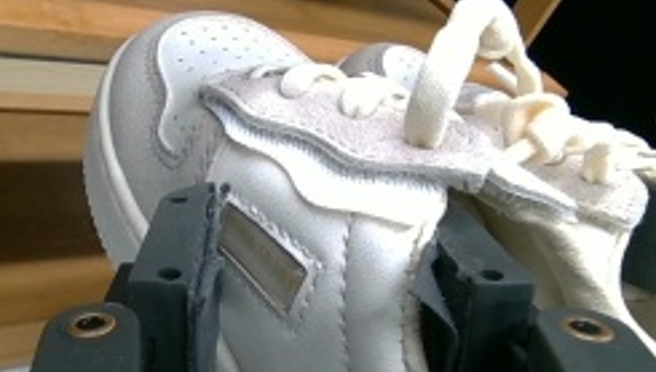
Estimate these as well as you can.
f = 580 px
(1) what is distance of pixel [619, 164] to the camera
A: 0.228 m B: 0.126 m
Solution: B
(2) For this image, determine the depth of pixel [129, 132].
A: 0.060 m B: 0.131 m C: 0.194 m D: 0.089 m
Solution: B
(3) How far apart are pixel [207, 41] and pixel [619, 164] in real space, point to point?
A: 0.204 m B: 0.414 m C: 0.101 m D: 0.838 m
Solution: C
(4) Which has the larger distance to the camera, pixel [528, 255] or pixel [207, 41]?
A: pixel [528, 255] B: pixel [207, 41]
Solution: B
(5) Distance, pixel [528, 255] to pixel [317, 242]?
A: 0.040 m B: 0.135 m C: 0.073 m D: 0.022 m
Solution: A
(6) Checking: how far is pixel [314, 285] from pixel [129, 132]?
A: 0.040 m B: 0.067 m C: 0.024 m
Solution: B
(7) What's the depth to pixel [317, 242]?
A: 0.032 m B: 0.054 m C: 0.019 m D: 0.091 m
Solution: D
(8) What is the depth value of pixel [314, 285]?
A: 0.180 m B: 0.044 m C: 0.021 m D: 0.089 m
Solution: D
